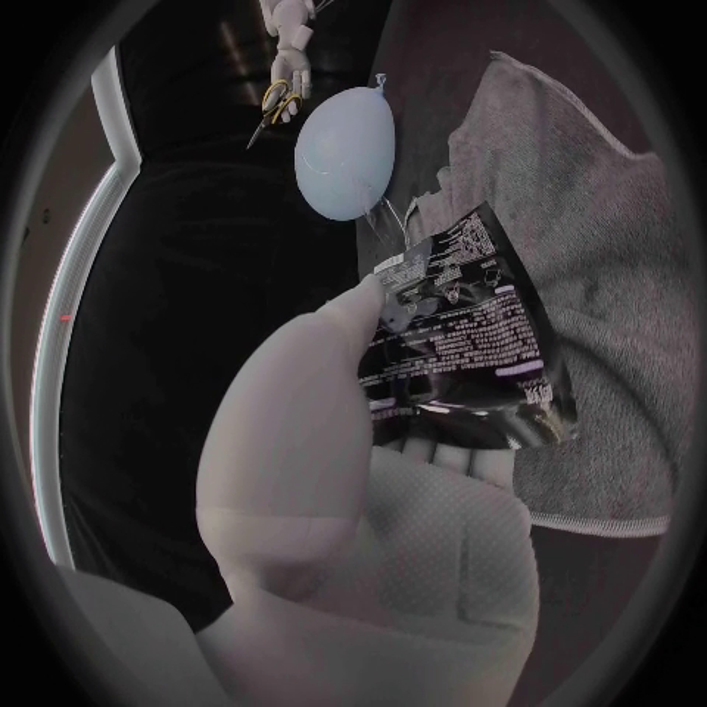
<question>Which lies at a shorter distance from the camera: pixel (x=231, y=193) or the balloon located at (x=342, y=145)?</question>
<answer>the balloon located at (x=342, y=145)</answer>
